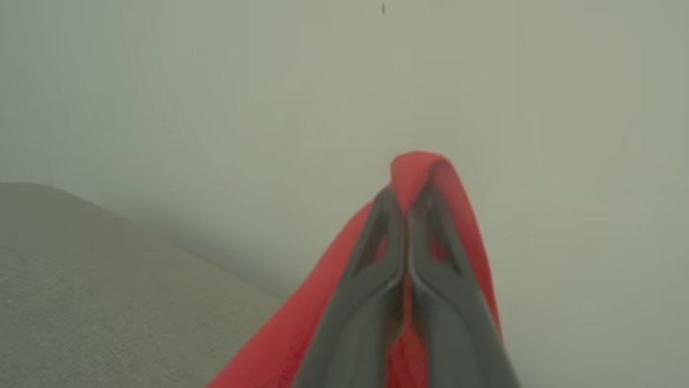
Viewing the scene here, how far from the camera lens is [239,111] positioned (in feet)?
1.914

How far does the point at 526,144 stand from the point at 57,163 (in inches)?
29.75

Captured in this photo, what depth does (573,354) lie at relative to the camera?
0.441 meters

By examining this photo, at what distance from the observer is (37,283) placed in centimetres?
42.0

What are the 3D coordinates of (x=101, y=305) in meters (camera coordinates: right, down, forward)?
(-0.182, 0.085, 0.397)

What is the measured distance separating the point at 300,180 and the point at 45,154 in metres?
0.517

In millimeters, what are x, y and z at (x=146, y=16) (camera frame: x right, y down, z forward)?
(-235, -216, 619)

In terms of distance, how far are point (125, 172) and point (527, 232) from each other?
0.582m

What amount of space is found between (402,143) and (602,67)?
0.652 ft

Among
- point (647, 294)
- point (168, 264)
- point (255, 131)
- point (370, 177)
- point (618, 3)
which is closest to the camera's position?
point (618, 3)

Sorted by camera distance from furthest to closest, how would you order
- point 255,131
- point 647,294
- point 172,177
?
point 172,177 → point 255,131 → point 647,294

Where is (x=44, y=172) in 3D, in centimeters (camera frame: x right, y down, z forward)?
(-49.0, -3.6, 87.4)

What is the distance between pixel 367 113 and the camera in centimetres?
48.6

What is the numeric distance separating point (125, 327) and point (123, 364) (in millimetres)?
38

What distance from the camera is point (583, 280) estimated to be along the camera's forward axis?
41.1cm

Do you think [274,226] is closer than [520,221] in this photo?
No

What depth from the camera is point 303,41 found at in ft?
1.650

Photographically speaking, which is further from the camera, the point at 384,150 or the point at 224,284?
the point at 384,150

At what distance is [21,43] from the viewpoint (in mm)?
786

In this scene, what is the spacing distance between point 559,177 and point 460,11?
168 millimetres

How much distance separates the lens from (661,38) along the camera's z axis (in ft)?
1.036

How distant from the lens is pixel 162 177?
704 mm

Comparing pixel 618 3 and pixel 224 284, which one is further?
pixel 224 284
